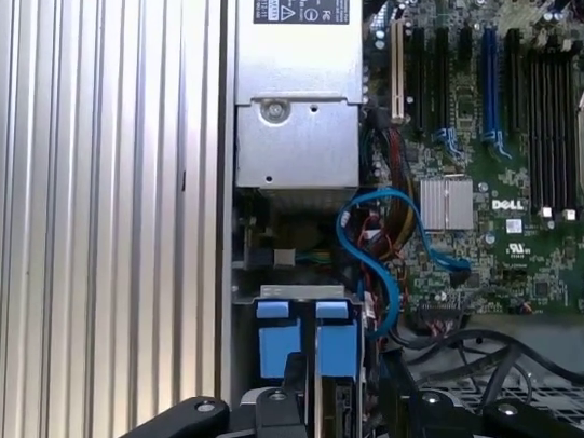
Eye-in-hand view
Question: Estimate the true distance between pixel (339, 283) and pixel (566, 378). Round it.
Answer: 20 cm

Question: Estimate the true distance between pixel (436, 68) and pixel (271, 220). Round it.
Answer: 21 cm

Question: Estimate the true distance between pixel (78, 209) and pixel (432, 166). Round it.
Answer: 31 cm

